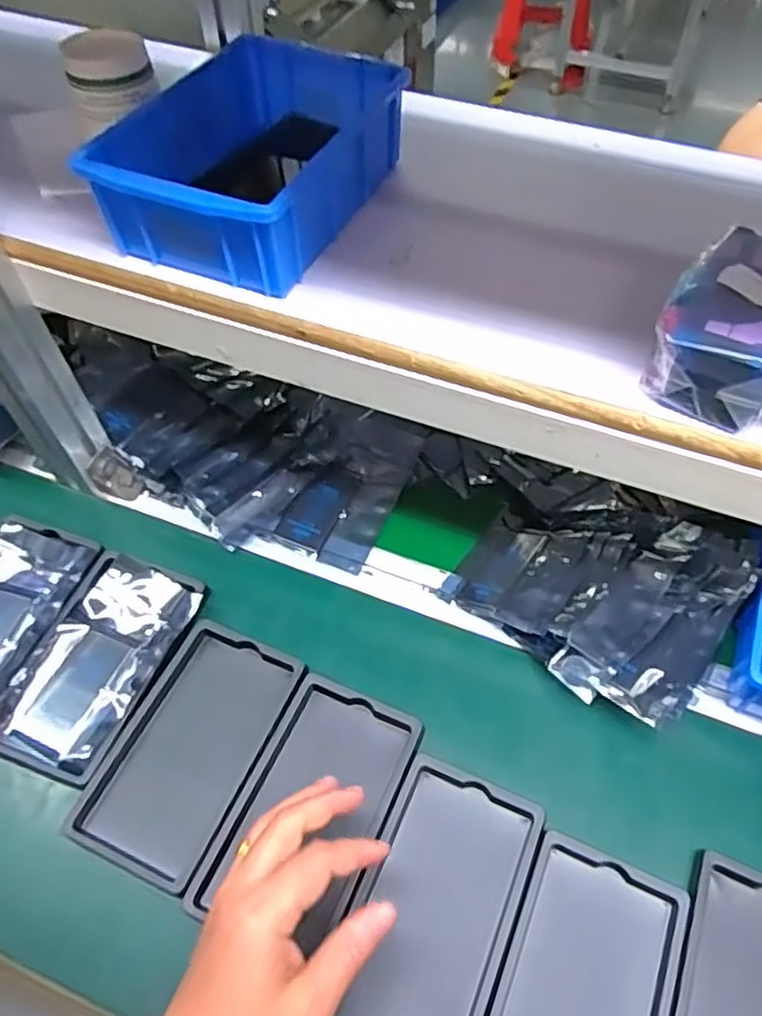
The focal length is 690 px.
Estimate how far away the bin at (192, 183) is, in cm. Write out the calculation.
Edges: (71, 160), (398, 160)
Real size ≈ 21.1 cm
Size in pixels = 398 - 71 = 327 px
Distance = focal length × real size / size in pixels = 690 × 21.1 / 327 = 44.5 cm
